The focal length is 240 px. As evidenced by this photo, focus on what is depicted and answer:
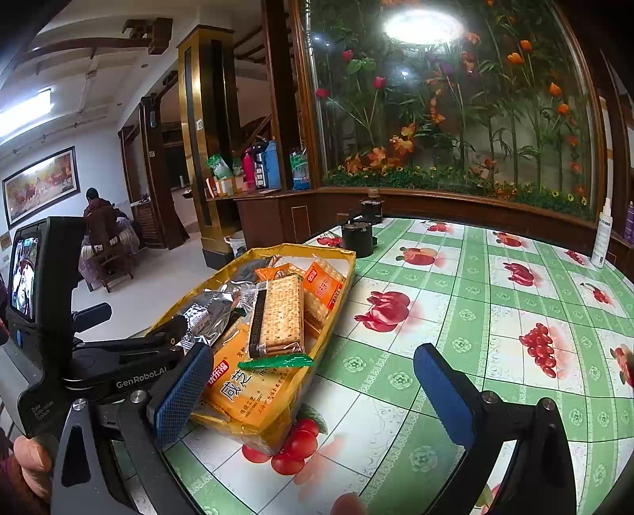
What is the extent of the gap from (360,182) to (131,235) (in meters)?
2.924

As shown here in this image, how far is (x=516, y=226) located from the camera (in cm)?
92.3

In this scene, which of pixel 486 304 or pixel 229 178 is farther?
pixel 229 178

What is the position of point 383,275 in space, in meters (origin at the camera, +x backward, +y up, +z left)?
(-0.381, -0.002, -0.113)

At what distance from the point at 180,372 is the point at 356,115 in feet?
5.009

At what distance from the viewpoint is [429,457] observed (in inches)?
4.94

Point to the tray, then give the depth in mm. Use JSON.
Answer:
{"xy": [305, 380], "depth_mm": 173}

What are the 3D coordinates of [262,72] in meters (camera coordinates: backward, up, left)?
(-3.004, 3.403, 0.849)

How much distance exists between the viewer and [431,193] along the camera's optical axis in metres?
1.125

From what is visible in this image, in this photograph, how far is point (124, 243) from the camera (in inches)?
93.30

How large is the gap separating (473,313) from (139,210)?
4724mm

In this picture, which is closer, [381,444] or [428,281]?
[381,444]

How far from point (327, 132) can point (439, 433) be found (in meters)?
1.597

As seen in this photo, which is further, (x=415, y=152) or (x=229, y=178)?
(x=229, y=178)

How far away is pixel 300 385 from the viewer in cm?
16.1

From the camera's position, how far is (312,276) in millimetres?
295

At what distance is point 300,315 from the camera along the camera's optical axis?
0.663 feet

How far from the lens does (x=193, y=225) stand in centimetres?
381.3
